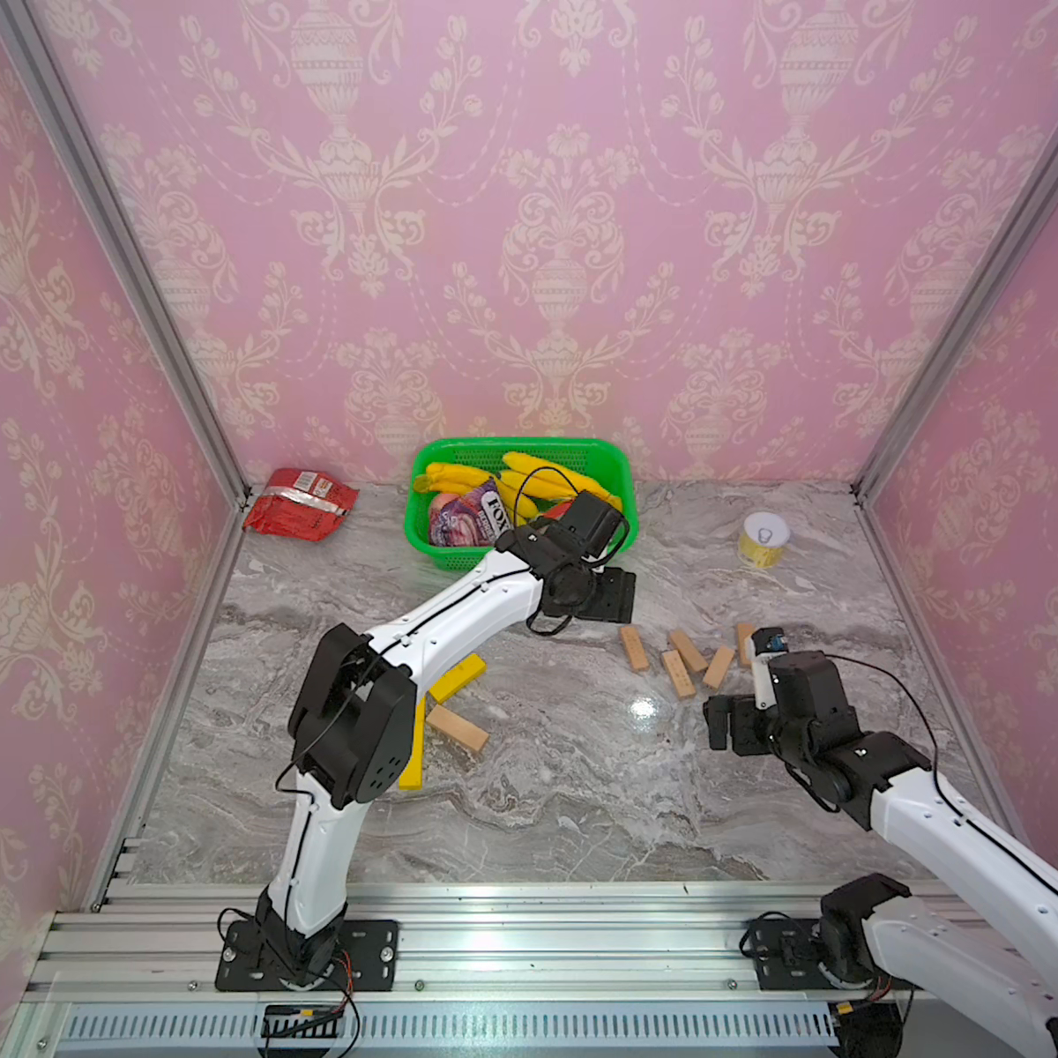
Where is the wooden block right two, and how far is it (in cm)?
(691, 656), 99.5 cm
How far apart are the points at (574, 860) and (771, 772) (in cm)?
29.6
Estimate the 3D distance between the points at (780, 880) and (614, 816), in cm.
21.2
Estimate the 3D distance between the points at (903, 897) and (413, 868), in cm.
54.2
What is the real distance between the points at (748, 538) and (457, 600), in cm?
67.1
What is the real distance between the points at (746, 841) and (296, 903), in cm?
54.8
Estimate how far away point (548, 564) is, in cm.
64.4
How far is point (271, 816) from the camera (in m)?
0.860
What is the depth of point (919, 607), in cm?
111.6
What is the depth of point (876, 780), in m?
0.573
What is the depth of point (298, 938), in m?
0.631
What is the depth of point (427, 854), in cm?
82.7
